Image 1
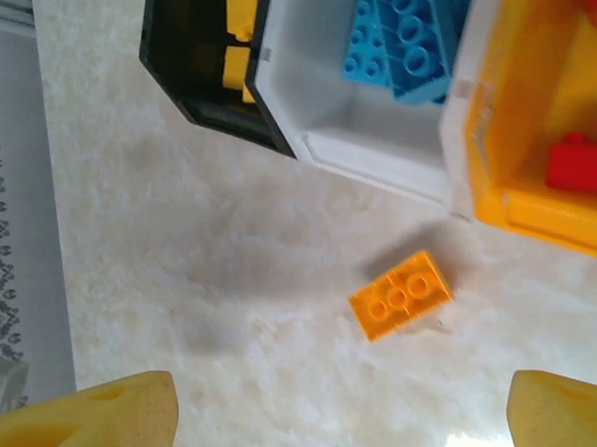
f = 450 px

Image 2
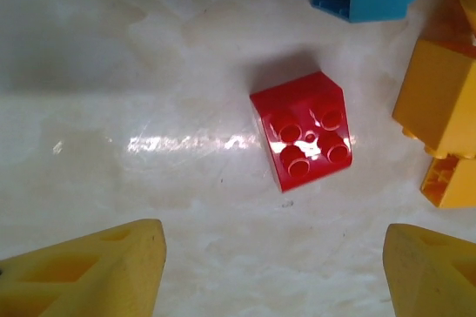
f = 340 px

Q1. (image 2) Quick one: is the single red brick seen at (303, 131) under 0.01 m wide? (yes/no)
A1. no

